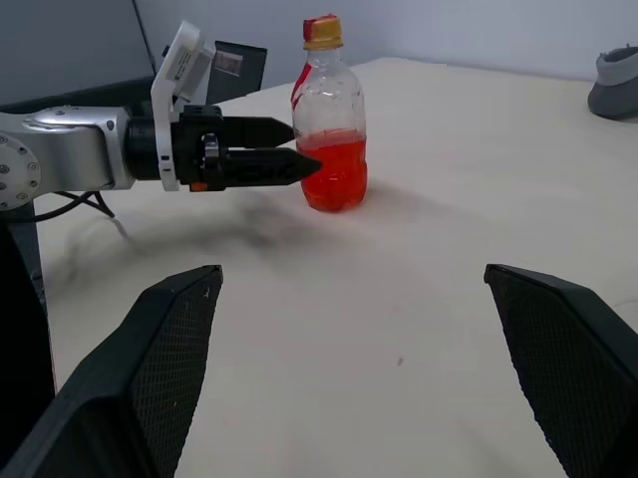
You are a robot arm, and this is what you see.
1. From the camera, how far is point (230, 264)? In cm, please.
31.8 cm from the camera.
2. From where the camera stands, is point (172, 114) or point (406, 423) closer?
It looks like point (406, 423) is nearer.
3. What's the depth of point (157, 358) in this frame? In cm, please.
Point (157, 358) sits about 6.5 cm away.
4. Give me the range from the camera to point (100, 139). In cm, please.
Maybe 28.5 cm.
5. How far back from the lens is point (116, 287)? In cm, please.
Somewhere near 31.2 cm.
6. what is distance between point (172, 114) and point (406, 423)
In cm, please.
My estimate is 25.7 cm.
